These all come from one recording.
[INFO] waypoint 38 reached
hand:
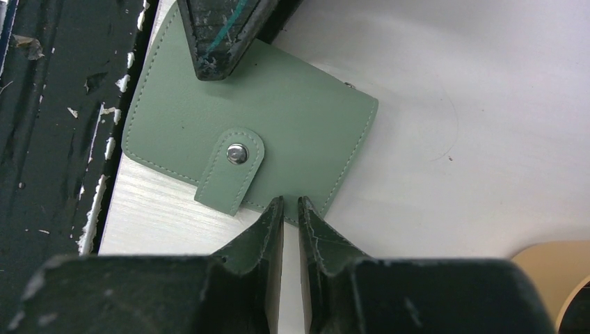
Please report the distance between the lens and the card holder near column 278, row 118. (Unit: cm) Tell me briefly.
Roughly 14.0cm from the viewpoint.
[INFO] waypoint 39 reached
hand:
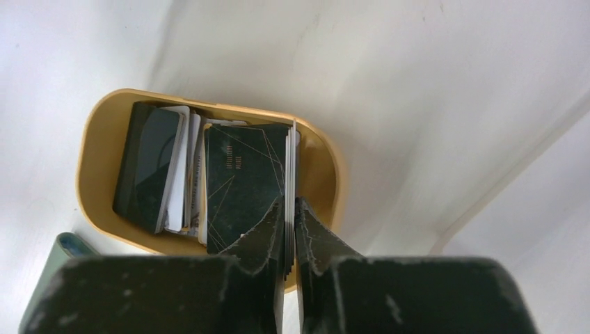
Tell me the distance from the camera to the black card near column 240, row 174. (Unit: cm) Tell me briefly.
I'd estimate 18.1cm.
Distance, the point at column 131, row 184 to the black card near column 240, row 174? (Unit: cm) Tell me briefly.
They're about 9.4cm apart.
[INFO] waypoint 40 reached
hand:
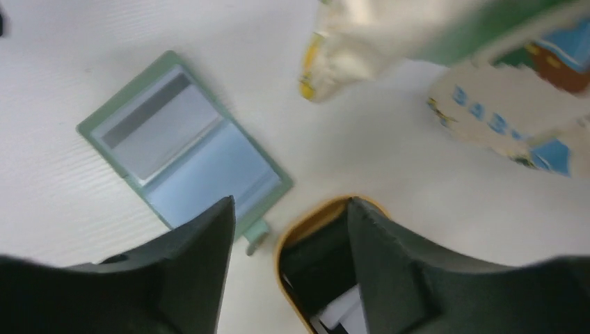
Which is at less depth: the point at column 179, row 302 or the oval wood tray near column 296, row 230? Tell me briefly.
That's the point at column 179, row 302.
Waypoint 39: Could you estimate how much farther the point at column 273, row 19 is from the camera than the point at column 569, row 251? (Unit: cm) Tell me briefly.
Around 5.9cm deeper.
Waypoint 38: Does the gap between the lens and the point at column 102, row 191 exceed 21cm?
No
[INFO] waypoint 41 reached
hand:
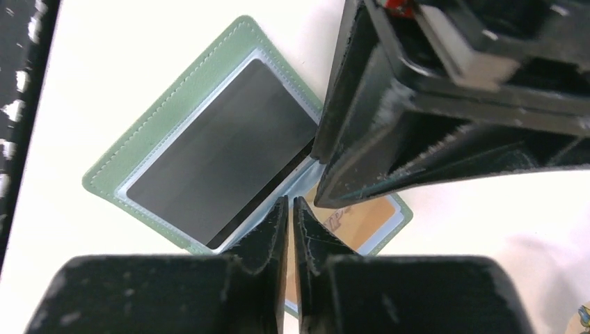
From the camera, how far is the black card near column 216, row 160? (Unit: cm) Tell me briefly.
14.4cm from the camera.
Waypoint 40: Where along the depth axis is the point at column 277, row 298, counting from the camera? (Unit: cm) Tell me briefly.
25.8cm, roughly.
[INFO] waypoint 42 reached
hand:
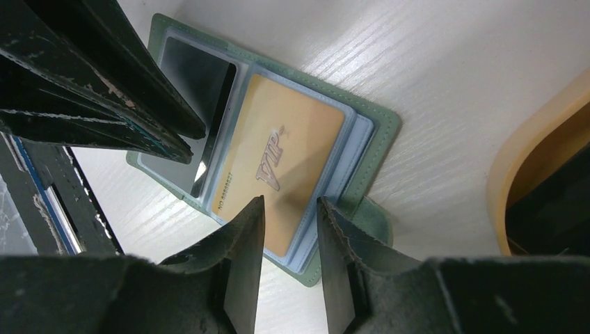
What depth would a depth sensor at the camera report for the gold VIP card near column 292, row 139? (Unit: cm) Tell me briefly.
Around 15.3cm.
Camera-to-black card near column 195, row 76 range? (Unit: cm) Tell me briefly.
It's roughly 17.6cm from the lens.
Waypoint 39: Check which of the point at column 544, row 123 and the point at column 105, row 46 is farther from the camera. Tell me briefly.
the point at column 105, row 46
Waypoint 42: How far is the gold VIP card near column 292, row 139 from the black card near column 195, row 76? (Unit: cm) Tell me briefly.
They're about 7.3cm apart.
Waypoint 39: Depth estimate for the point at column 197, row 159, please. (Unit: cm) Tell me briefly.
20.6cm or so.
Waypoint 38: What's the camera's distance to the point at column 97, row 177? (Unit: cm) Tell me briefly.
The depth is 15.3cm.
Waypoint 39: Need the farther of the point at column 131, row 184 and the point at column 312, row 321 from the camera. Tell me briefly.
The point at column 131, row 184 is further.
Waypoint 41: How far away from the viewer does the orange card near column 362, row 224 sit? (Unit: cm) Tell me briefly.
Looks like 18.0cm.
